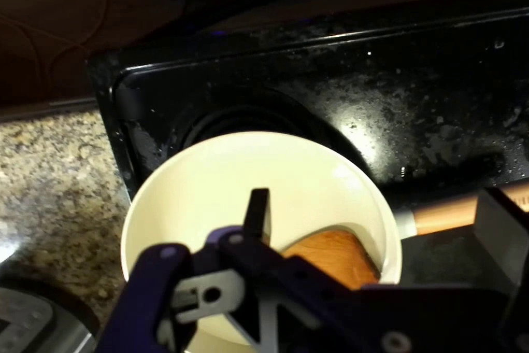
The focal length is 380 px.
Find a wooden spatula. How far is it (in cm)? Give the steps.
Location: (331, 248)
Opposite edges: (304, 238), (378, 274)
Apparent size = sqrt((378 - 304)^2 + (274 - 238)^2) = 82 px
True size: about 9.4 cm
Depth = focal length * true size / apparent size = 380 * 9.4 / 82 = 43.6 cm
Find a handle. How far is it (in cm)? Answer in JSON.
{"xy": [446, 214], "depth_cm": 38.6}
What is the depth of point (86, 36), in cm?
126.2
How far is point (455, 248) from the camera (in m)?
0.464
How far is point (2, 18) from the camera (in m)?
1.241
